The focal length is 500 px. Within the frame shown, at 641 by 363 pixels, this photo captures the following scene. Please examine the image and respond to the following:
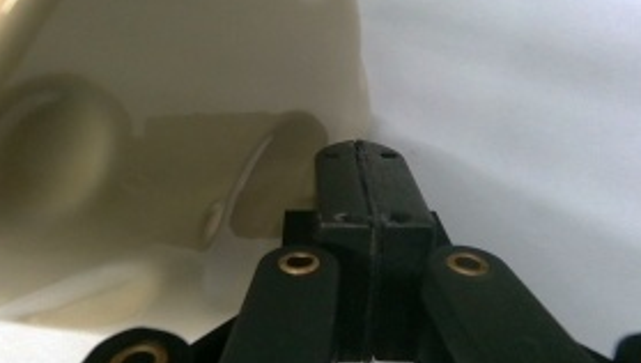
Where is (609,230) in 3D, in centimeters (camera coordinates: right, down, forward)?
(6.8, 1.1, 12.0)

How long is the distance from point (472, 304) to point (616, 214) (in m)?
0.075

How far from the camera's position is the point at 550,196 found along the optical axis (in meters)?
0.125

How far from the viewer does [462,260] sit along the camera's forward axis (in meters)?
0.075

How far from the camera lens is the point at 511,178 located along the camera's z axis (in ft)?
0.419

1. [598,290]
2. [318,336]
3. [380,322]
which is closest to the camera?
[318,336]

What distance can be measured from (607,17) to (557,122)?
37 millimetres

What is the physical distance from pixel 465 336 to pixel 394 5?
116 millimetres

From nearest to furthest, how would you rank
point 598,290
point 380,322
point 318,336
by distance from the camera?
1. point 318,336
2. point 380,322
3. point 598,290

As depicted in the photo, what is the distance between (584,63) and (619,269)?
2.15 inches

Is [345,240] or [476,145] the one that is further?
[476,145]

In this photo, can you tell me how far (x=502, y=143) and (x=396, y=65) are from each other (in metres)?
0.037

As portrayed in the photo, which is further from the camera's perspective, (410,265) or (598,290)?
(598,290)

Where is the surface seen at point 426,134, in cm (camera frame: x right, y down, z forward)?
(2.8, -1.3, 13.6)

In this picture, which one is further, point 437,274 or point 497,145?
point 497,145

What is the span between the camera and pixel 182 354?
61 mm

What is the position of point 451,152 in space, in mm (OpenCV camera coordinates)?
(34, -8, 133)

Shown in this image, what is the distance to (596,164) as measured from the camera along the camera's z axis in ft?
0.410

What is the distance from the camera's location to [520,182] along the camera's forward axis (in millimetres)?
127

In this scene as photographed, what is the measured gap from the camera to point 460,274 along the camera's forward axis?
71mm

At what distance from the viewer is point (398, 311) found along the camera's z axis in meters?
0.080

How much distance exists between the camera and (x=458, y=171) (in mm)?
131

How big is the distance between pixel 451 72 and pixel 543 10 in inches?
1.28
